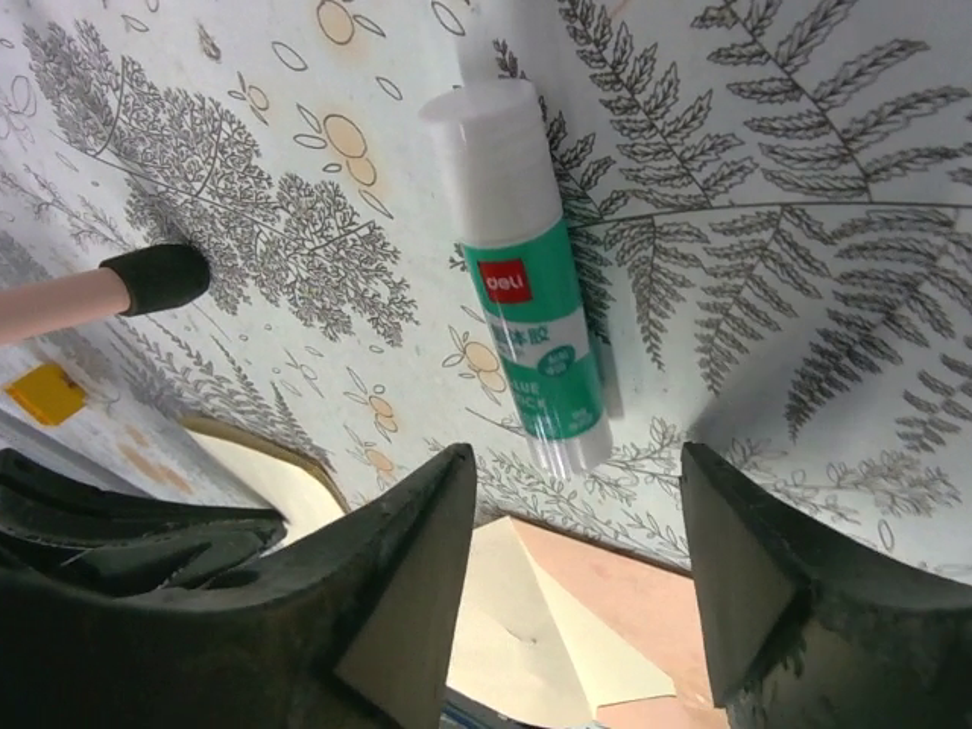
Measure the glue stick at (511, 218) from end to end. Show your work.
Physical size: about 8.4 cm
Opposite edges: (471, 83), (586, 469)
Size in pixels = sqrt((586 - 471)^2 + (469 - 83)^2) = 403 px
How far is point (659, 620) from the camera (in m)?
0.21
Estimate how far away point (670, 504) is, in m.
0.17
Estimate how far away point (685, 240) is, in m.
0.12
